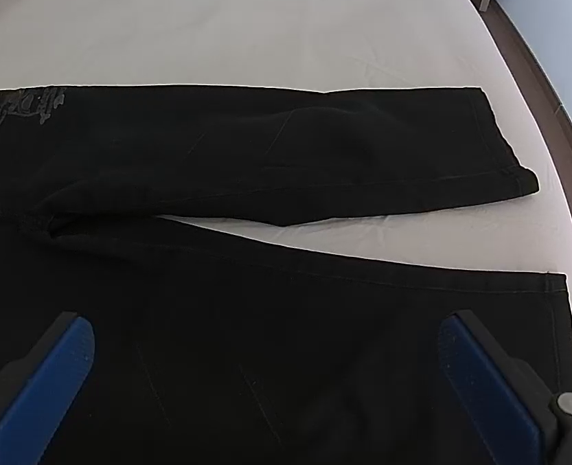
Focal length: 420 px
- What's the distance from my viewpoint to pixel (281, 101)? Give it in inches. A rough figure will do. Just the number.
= 20
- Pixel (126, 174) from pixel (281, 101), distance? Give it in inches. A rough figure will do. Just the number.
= 8
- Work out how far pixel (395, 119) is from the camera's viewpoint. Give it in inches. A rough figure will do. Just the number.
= 19
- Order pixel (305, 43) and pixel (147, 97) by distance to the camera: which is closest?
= pixel (147, 97)
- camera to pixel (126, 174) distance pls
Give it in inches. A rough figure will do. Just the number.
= 16
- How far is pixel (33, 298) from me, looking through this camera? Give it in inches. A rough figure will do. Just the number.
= 13
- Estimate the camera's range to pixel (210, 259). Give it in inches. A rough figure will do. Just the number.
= 15
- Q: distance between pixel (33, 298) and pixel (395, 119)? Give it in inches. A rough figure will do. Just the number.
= 18
